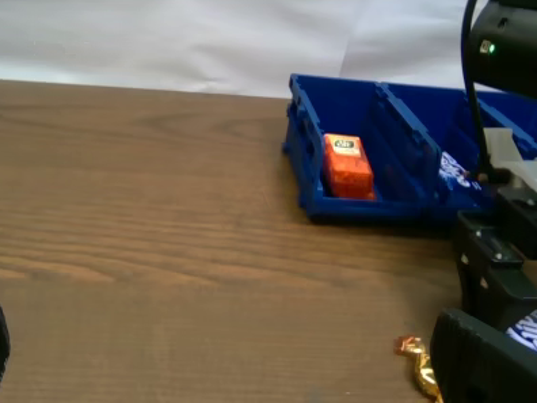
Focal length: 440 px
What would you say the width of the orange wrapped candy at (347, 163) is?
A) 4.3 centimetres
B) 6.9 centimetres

A

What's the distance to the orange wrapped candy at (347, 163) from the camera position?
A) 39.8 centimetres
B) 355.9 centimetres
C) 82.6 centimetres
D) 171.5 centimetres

A

